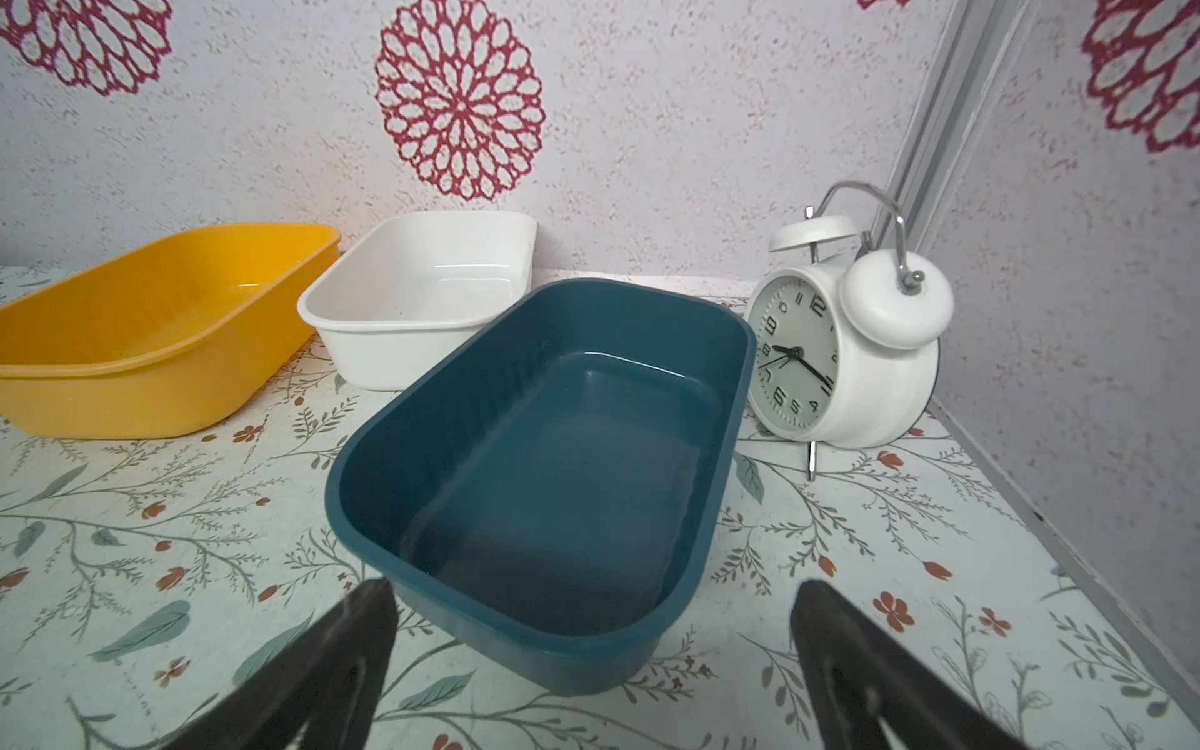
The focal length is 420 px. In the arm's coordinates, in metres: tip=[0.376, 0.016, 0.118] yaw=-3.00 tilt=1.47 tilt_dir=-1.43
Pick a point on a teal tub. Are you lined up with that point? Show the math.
Teal tub: at (539, 455)
Where the gripper would land if lowered straight down: below the image
Error right in the image ≈ -0.038 m
Error up in the image ≈ 0.152 m
Image right, in the arm's axes = (cos(yaw), sin(yaw)) = (cos(-3.00), sin(-3.00)) = (-0.990, -0.141)
Image up, in the arm's axes = (-sin(yaw), cos(yaw)) = (0.141, -0.990)
Move = error right × image right + error up × image up = -0.038 × (-0.990, -0.141) + 0.152 × (0.141, -0.990) = (0.059, -0.145) m
New position = tip + move = (0.376, 0.016) + (0.059, -0.145) = (0.435, -0.129) m
Distance to move = √(0.059² + (-0.145)²) = 0.157 m
Lined up (within 0.02 m)? 0.157 ≥ 0.02, so no
